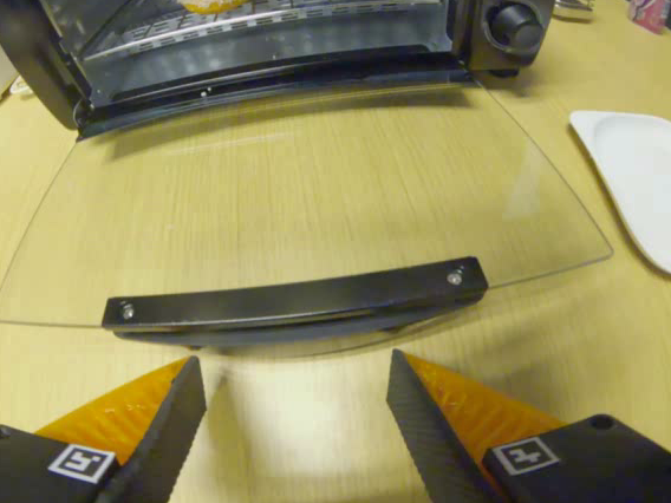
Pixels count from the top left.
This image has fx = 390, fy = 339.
[INFO] point (494, 143) camera depth: 221 mm
[INFO] true distance point (435, 221) to point (584, 228): 88 mm
[INFO] distance between point (494, 143) and point (103, 302): 255 mm
[INFO] depth to point (103, 302): 183 mm
